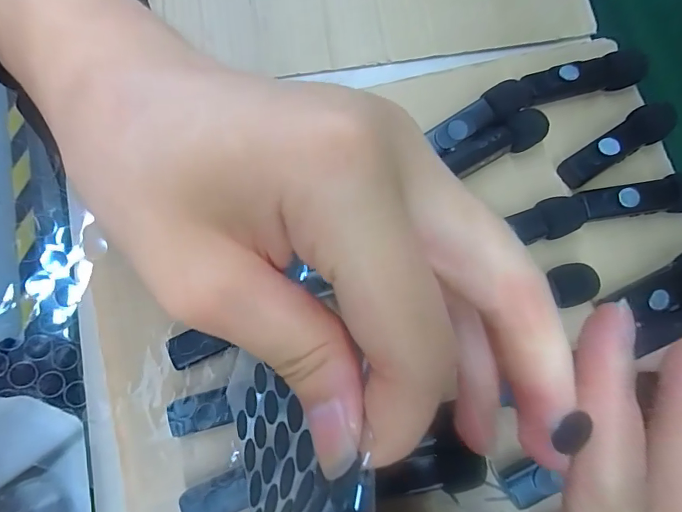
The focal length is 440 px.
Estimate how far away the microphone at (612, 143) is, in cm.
22.4
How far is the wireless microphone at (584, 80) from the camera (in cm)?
23.4
